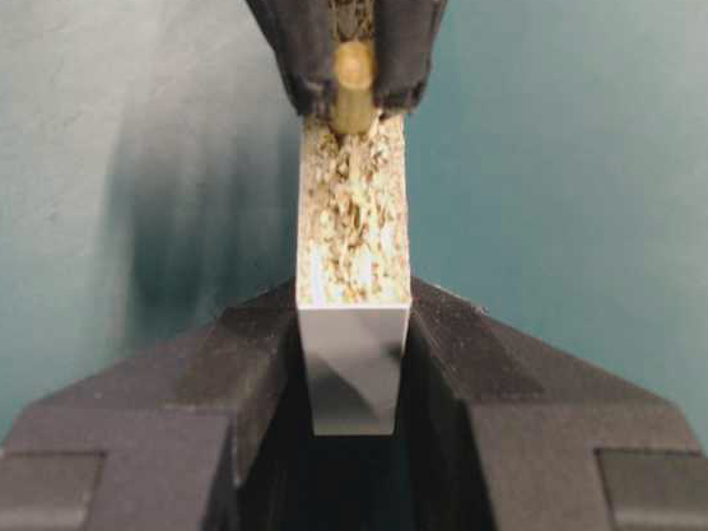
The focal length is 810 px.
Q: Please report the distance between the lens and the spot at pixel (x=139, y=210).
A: Approximately 0.200 meters.
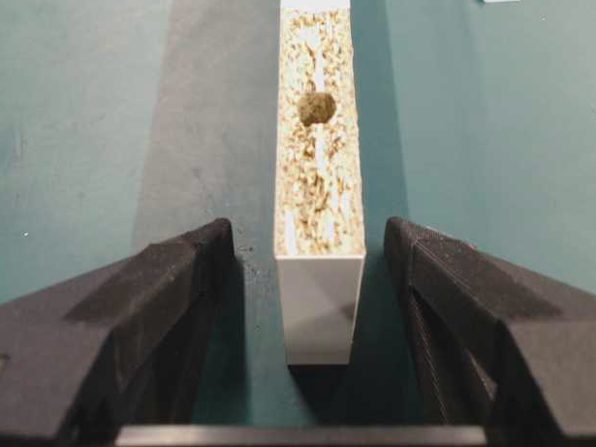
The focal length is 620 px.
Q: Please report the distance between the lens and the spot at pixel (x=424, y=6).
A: Approximately 0.238 meters.
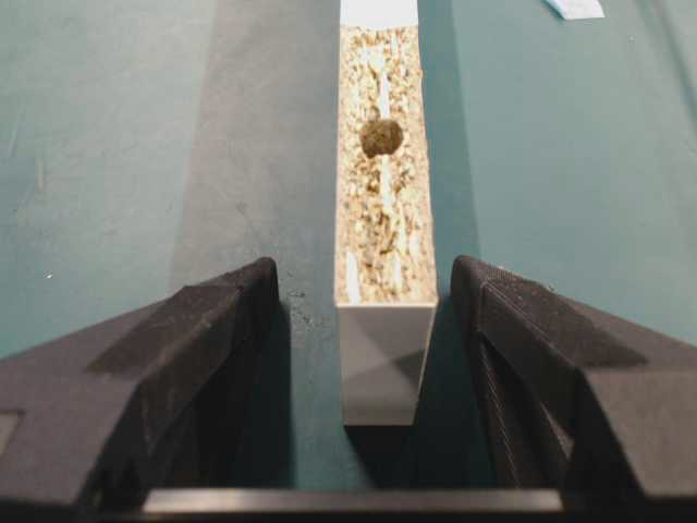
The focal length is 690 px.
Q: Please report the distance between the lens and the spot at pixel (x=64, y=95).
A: Approximately 0.226 meters.
